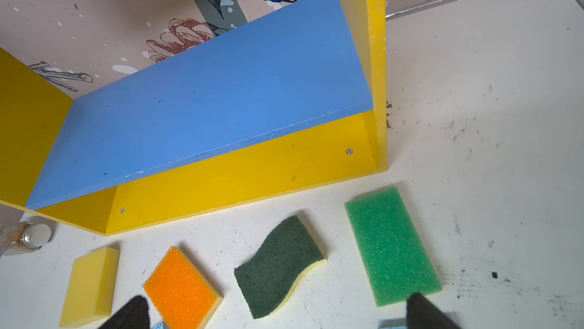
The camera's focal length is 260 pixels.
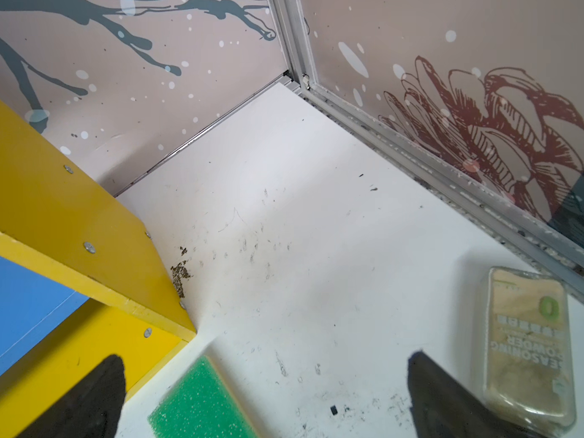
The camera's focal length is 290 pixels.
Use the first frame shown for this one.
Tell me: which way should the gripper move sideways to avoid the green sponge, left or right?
left
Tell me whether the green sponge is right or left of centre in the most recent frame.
left
